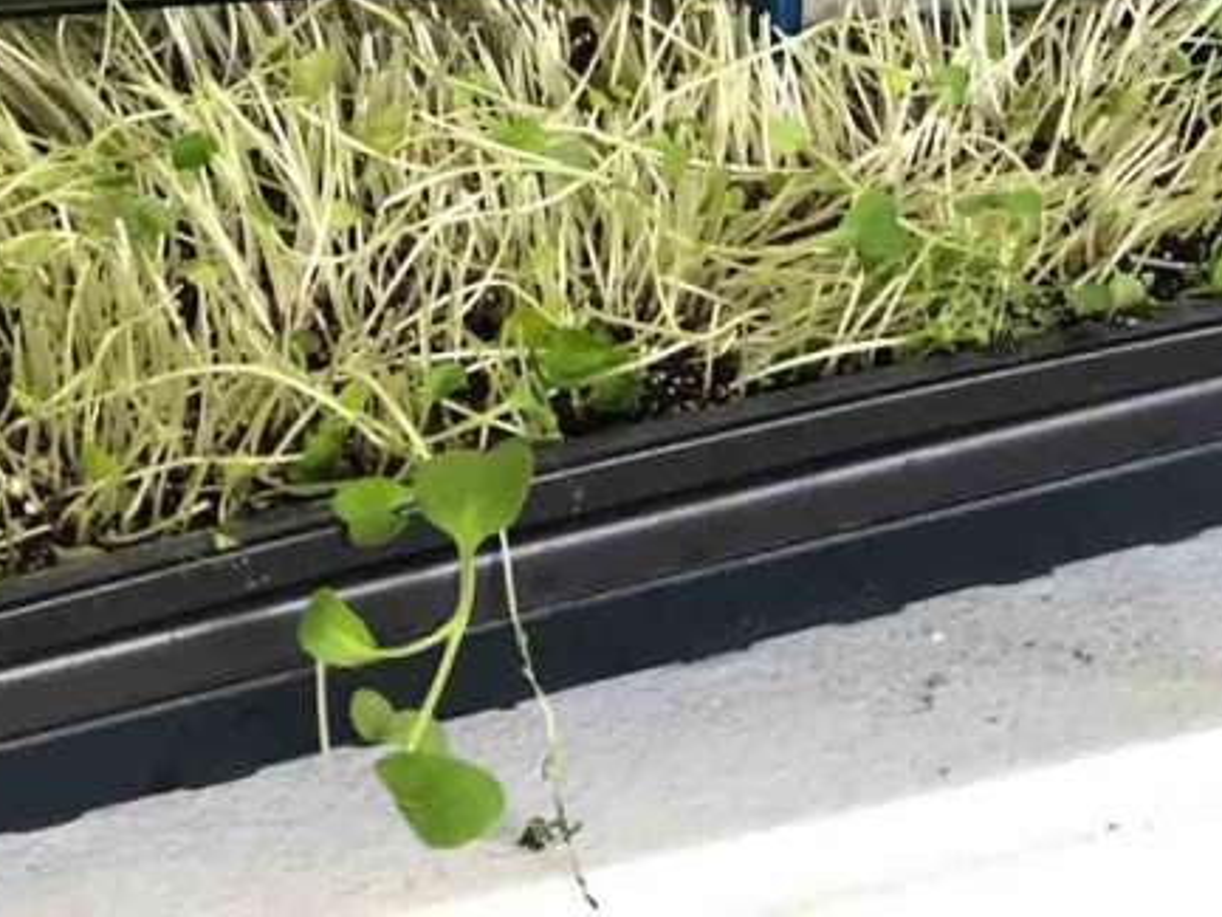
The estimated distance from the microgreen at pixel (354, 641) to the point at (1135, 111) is 16.5cm.
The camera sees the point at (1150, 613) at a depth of 69.1cm.
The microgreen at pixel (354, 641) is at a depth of 62.7cm.
